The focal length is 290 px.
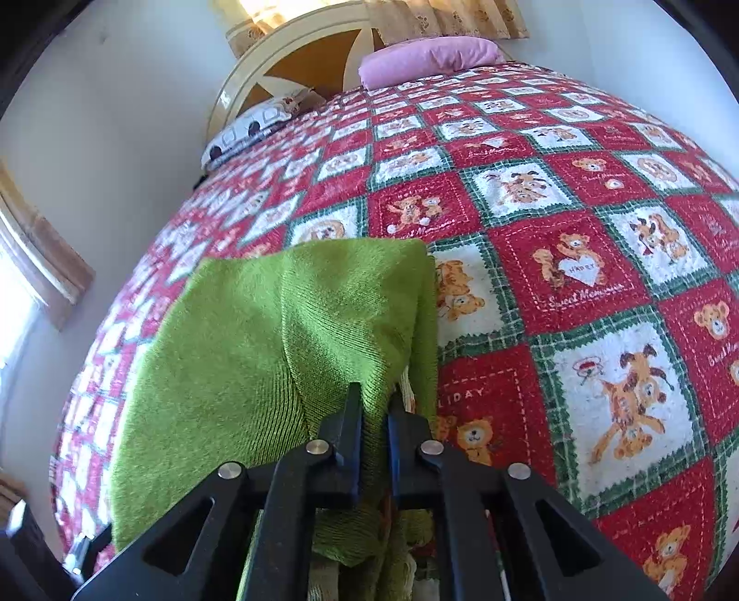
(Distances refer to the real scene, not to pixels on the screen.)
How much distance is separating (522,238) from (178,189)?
2.19 metres

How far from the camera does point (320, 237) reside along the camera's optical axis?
10.37 inches

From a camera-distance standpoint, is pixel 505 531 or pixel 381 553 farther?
pixel 381 553

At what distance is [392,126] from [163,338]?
1.531ft

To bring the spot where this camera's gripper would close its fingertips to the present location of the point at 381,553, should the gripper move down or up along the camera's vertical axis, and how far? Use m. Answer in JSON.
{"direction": "down", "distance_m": 0.058}

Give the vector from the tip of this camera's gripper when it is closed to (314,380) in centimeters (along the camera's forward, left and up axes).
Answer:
(0.1, 2.9, 0.7)

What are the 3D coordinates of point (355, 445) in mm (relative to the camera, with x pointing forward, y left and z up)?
(79, 5, -38)

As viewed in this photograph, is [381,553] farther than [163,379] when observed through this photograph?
No

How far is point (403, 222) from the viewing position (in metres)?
0.23

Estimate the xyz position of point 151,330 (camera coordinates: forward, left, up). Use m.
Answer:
(0.322, 0.323, -0.018)

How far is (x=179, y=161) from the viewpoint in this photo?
137.1 cm

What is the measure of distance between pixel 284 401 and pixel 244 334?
61mm

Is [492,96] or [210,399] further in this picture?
[492,96]

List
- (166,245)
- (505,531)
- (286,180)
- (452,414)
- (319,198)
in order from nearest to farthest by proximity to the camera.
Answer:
1. (505,531)
2. (452,414)
3. (319,198)
4. (286,180)
5. (166,245)

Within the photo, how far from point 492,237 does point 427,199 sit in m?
0.08

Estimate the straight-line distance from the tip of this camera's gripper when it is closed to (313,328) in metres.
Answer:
0.05

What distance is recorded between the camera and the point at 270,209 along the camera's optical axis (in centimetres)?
37.0

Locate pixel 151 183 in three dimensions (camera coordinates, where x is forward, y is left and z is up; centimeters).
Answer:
(144.3, 163.9, 99.5)

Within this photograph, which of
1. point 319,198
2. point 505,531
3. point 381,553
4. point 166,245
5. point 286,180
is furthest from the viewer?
point 166,245

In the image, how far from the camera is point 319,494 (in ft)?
0.20

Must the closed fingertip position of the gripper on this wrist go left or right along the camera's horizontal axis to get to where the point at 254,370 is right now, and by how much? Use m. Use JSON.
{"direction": "left", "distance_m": 0.066}

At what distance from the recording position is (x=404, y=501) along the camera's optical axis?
6.3cm

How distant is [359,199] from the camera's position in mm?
278

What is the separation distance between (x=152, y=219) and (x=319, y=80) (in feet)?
4.85

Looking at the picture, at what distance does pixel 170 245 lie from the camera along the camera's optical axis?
57.2cm

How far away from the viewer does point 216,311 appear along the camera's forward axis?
188 millimetres

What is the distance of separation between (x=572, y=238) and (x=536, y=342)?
0.302 feet
